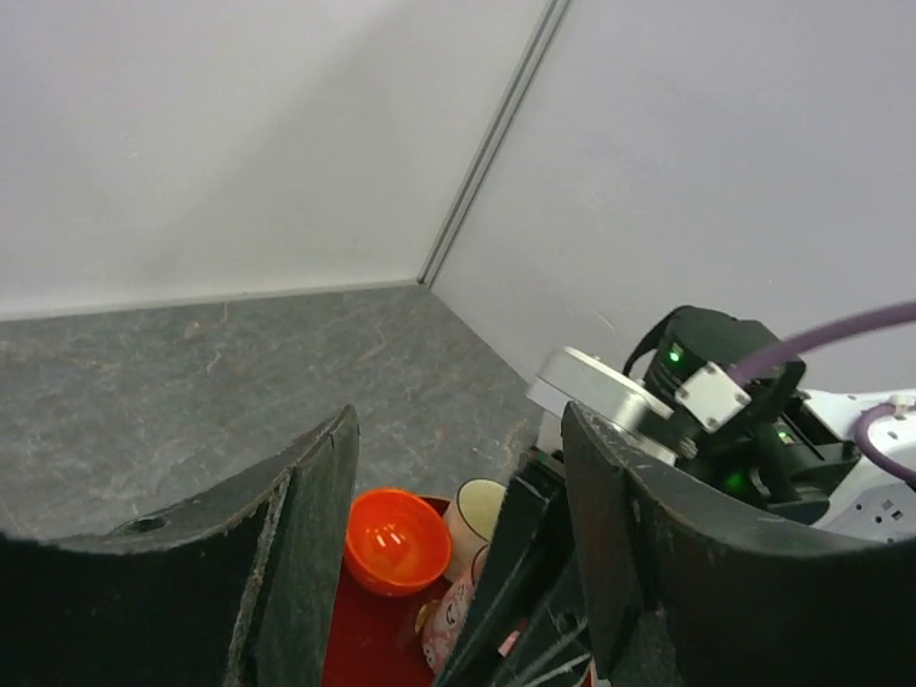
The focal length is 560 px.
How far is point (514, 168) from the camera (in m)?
1.017
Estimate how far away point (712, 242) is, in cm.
82.6
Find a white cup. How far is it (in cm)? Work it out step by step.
Position in the image: (473, 514)
Opposite edges: (450, 579), (483, 480)
Span in the image = sqrt((483 - 450)^2 + (579 - 480)^2) = 104 px
Actual span: about 10.8 cm
Depth = focal length * actual span / span in the image = 560 * 10.8 / 104 = 58.2 cm
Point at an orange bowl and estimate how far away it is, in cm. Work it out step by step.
Position in the image: (398, 543)
Opposite edges: (391, 596), (405, 491)
Span in the image = sqrt((405 - 391)^2 + (596 - 491)^2) = 106 px
Actual span: about 10.9 cm
Depth = focal length * actual span / span in the image = 560 * 10.9 / 106 = 57.6 cm
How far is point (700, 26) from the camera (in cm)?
79.1
